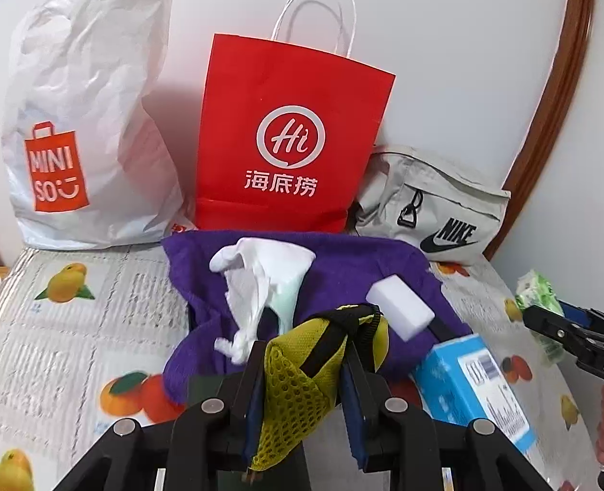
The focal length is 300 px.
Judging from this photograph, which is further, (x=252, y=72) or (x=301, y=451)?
(x=252, y=72)

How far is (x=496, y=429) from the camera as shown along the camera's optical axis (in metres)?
0.056

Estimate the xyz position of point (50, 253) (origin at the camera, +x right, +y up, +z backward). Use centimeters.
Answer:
(-34.3, 0.0, -29.3)

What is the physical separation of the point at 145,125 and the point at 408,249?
406 millimetres

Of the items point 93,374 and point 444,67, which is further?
point 444,67

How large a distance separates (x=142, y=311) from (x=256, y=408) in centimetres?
25.5

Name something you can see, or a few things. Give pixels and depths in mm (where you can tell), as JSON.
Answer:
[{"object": "red paper bag", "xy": [289, 143], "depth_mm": 355}, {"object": "yellow mesh pouch", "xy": [302, 374]}, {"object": "fruit-print counter", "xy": [67, 325], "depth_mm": 231}]

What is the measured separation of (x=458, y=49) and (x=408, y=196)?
0.328 meters

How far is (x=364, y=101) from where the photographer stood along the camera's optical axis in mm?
336

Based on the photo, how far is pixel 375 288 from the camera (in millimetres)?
359

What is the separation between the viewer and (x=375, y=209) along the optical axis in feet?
1.563

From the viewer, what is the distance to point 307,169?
0.381 meters

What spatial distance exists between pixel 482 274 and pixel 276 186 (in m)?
0.469

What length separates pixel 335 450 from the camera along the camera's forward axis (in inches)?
8.43

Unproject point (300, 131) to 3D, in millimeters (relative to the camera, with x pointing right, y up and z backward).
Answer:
(-2, 142, -347)

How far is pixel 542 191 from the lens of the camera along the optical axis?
55.1cm

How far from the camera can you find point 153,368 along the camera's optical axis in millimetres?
232

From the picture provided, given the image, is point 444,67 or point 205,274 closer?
point 205,274
